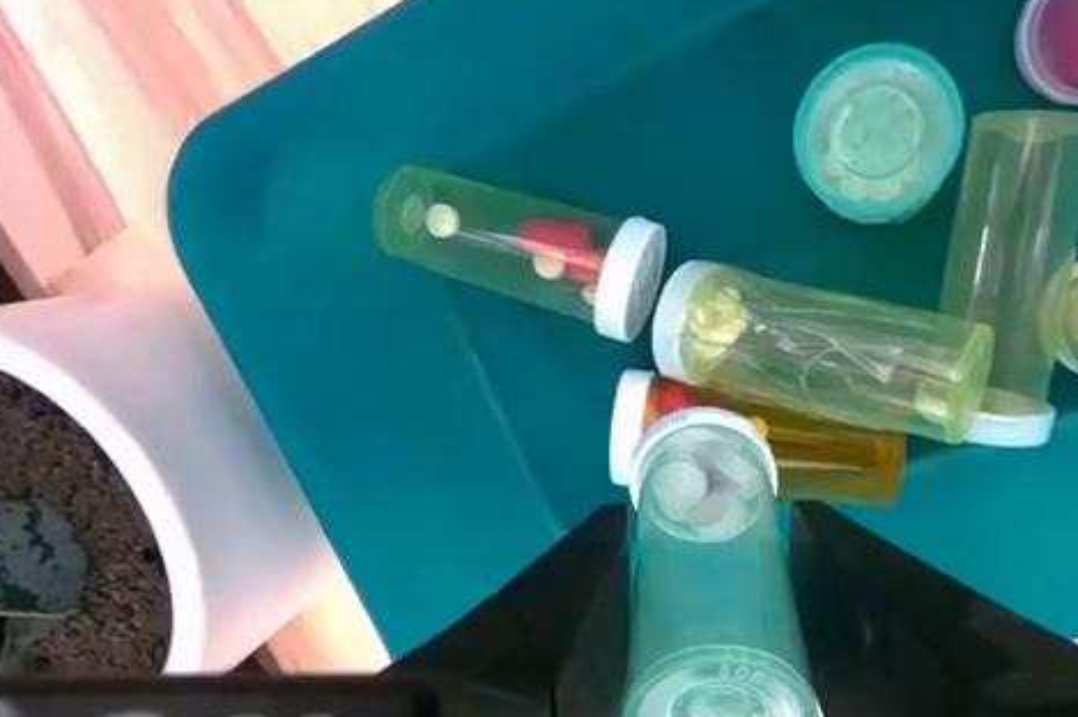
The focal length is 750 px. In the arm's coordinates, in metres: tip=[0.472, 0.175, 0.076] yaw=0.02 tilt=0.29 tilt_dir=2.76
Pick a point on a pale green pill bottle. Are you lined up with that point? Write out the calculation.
Pale green pill bottle: at (704, 594)
Going straight down, the gripper lands at: (720, 537)
Offset right in the picture ≈ 0.002 m
Offset up in the picture ≈ 0.002 m
Picture right, in the arm's axes = (cos(yaw), sin(yaw)) = (cos(0.02), sin(0.02)) = (1.000, 0.020)
Picture up, in the arm's axes = (-sin(yaw), cos(yaw)) = (-0.020, 1.000)
Move = offset right * picture right + offset up * picture up = 0.002 * (1.000, 0.020) + 0.002 * (-0.020, 1.000) = (0.002, 0.002) m
Goal = tip + move = (0.472, 0.175) + (0.002, 0.002) = (0.474, 0.177) m
Distance to move = sqrt(0.002^2 + 0.002^2) = 0.003 m
Lined up (within 0.02 m)? 0.003 < 0.02, so yes
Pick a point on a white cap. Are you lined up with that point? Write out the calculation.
White cap: at (630, 279)
Going straight down, the gripper lands at: (720, 537)
Offset right in the picture ≈ -0.027 m
Offset up in the picture ≈ 0.035 m
Picture right, in the arm's axes = (cos(yaw), sin(yaw)) = (cos(0.02), sin(0.02)) = (1.000, 0.020)
Picture up, in the arm's axes = (-sin(yaw), cos(yaw)) = (-0.020, 1.000)
Move = offset right * picture right + offset up * picture up = -0.027 * (1.000, 0.020) + 0.035 * (-0.020, 1.000) = (-0.028, 0.034) m
Goal = tip + move = (0.472, 0.175) + (-0.028, 0.034) = (0.444, 0.209) m
Distance to move = sqrt((-0.028)^2 + 0.034^2) = 0.044 m
Lined up (within 0.02 m)? 0.044 >= 0.02, so no
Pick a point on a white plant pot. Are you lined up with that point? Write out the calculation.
White plant pot: at (49, 479)
Going straight down, the gripper lands at: (720, 537)
Offset right in the picture ≈ -0.135 m
Offset up in the picture ≈ -0.002 m
Picture right, in the arm's axes = (cos(yaw), sin(yaw)) = (cos(0.02), sin(0.02)) = (1.000, 0.020)
Picture up, in the arm's axes = (-sin(yaw), cos(yaw)) = (-0.020, 1.000)
Move = offset right * picture right + offset up * picture up = -0.135 * (1.000, 0.020) + (-0.002) * (-0.020, 1.000) = (-0.135, -0.005) m
Goal = tip + move = (0.472, 0.175) + (-0.135, -0.005) = (0.337, 0.170) m
Distance to move = sqrt((-0.135)^2 + (-0.005)^2) = 0.135 m
Lined up (within 0.02 m)? 0.135 >= 0.02, so no
